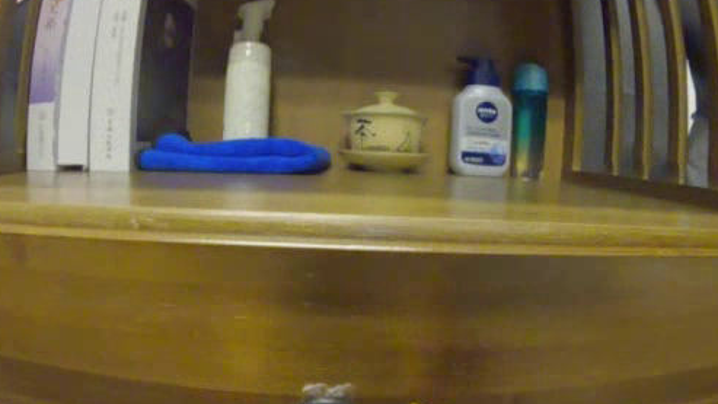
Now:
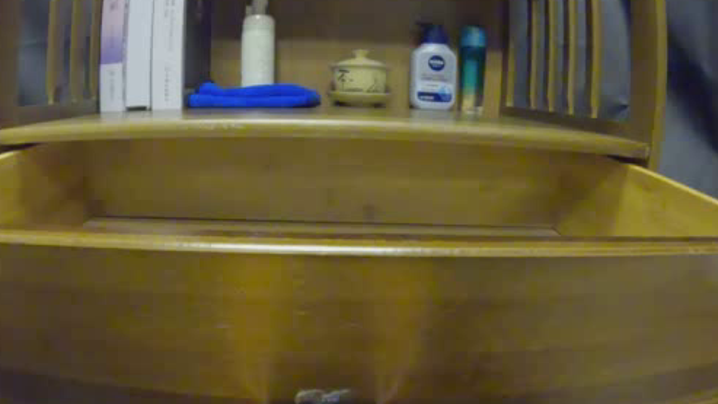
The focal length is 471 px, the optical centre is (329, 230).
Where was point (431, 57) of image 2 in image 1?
[480, 104]
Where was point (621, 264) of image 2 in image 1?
moved
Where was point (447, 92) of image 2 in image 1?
[500, 152]
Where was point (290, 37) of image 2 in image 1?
[293, 74]
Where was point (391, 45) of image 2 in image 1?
[426, 88]
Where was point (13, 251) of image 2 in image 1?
moved
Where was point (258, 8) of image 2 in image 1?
[250, 33]
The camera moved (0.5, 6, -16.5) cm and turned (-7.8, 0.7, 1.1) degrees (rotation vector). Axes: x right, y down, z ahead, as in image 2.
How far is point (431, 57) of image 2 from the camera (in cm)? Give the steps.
In image 1: (480, 104)
Lens distortion: too large to triangulate
Depth by eye ≈ 57.3 cm
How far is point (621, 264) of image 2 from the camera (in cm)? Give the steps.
In image 1: it moved, so can't triangulate
Depth by eye ≈ 13.0 cm
